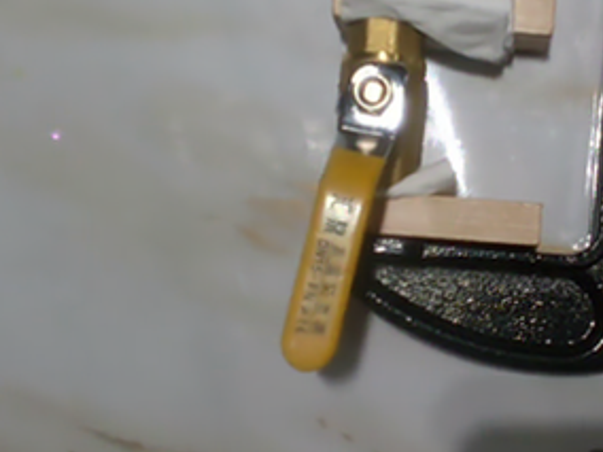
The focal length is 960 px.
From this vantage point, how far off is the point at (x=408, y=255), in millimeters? The depth is 329 millimeters.
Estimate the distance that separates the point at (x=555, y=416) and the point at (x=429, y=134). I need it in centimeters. They're about 11.3 centimeters apart.
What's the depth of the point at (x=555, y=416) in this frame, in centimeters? The depth is 33.6 centimeters.
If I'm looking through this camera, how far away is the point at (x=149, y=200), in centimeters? Somewhere near 36.3 centimeters.
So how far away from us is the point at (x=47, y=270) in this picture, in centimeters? Its depth is about 36.8 centimeters.
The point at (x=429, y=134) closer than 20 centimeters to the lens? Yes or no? No.
